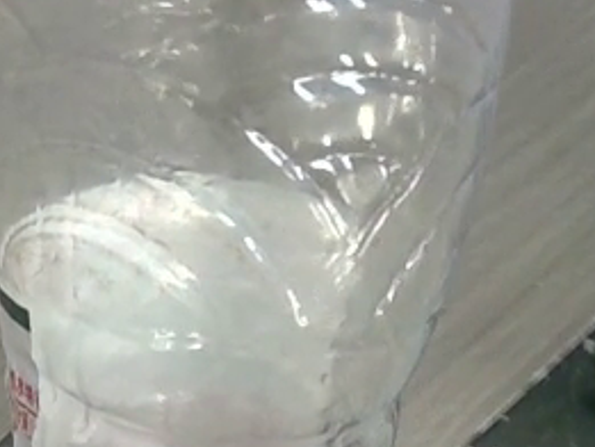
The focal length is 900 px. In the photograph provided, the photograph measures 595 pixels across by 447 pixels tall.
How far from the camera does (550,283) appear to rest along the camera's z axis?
0.426 m

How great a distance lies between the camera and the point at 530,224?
43.3 centimetres

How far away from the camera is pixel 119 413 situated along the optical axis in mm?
85

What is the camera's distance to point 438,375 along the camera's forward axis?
0.384 m

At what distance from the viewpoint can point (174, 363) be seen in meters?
0.086

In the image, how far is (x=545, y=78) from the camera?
47.1cm
